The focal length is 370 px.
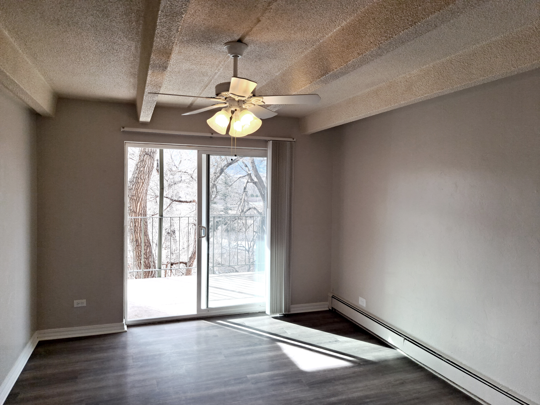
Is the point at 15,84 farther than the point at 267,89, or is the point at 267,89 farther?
the point at 267,89

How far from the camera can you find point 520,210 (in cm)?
242

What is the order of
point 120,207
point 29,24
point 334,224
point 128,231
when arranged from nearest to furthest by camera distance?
point 29,24, point 120,207, point 334,224, point 128,231

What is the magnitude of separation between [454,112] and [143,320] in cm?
375

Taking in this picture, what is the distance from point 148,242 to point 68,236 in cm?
245

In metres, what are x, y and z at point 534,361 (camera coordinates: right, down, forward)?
(1.68, 1.01, 2.33)

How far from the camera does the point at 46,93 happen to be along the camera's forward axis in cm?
319

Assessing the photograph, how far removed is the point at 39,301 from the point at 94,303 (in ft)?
1.62

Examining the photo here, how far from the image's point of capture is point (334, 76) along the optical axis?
2.37m

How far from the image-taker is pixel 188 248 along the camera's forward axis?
6.32 meters

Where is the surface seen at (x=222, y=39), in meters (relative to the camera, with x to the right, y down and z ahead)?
(-0.28, -0.98, 2.19)

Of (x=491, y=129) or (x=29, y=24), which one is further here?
(x=491, y=129)

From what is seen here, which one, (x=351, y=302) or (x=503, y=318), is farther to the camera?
(x=351, y=302)

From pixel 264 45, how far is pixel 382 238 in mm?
2365

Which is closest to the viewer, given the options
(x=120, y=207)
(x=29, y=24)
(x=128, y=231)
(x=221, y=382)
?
(x=29, y=24)

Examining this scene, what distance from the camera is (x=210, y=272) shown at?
14.5 feet

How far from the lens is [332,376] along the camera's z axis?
303 cm

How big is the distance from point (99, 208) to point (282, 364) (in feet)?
7.92

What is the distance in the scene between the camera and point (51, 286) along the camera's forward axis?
368cm

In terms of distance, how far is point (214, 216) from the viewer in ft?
14.4

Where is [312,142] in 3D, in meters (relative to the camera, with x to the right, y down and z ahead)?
(0.53, -0.75, 4.58)

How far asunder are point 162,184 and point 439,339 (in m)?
4.68

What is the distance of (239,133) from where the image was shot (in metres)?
2.46
